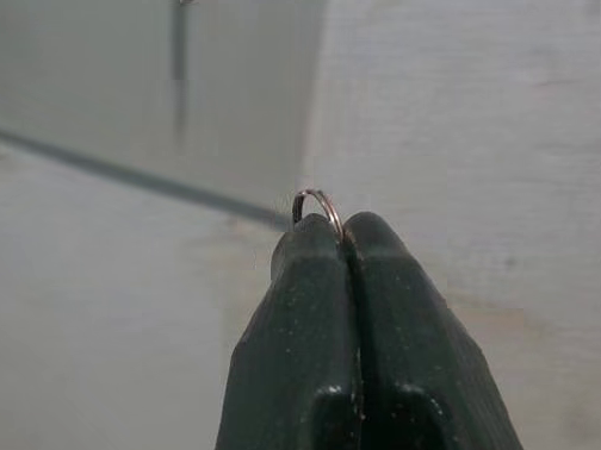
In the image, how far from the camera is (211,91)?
23.0 centimetres

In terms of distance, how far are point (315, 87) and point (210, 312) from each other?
14.9 cm

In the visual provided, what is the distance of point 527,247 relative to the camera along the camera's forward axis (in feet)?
0.672

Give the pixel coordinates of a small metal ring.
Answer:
(318,208)

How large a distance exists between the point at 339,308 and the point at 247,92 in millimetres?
176

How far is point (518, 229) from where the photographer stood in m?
0.203

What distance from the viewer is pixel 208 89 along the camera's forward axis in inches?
9.08

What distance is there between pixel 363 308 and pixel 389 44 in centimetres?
15.4

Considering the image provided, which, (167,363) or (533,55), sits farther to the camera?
(167,363)

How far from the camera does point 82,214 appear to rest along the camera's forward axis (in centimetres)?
30.0

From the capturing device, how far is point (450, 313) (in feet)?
0.234

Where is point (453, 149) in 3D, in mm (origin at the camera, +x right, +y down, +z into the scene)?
(64, -32, 201)

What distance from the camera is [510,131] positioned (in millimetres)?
190

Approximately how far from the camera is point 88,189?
0.290 m

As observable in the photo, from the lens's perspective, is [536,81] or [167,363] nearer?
[536,81]

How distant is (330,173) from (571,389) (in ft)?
0.479

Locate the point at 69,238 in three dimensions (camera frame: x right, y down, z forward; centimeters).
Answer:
(-15.0, 0.9, 31.3)

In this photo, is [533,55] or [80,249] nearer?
[533,55]
